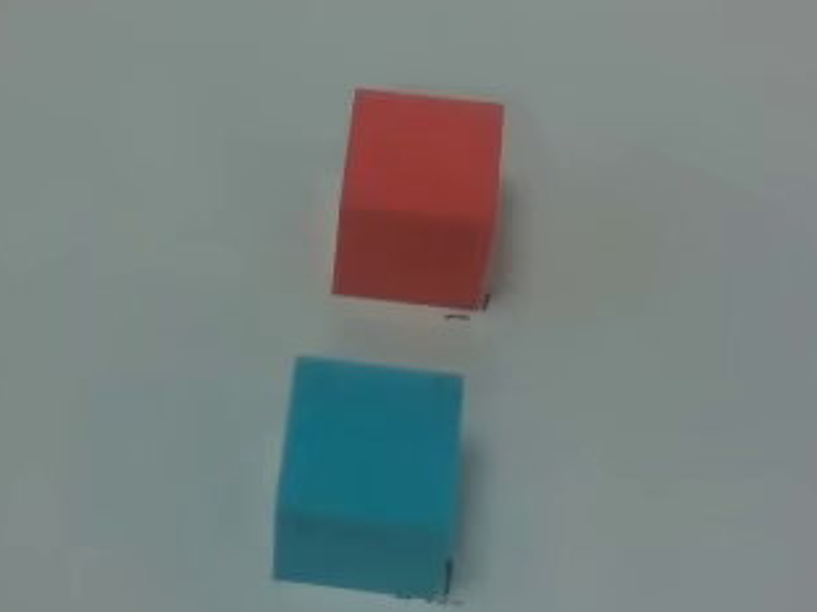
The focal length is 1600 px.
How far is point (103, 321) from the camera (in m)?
0.437
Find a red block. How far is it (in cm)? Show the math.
Position in the image: (421, 179)
Edge pixels: (409, 299), (431, 98)
Size in pixels = sqrt((431 - 409)**2 + (299 - 98)**2) = 202 px
Actual size ~ 5.4 cm
Distance = focal length * actual size / size in pixels = 1600 * 5.4 / 202 = 42.8 cm
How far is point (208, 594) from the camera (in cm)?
39.2
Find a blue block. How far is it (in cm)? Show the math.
Position in the image: (369, 487)
Edge pixels: (358, 590), (384, 368)
Size in pixels = sqrt((384 - 358)**2 + (590 - 368)**2) = 224 px
Actual size ~ 5.5 cm
Distance = focal length * actual size / size in pixels = 1600 * 5.5 / 224 = 39.3 cm
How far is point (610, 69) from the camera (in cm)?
49.6
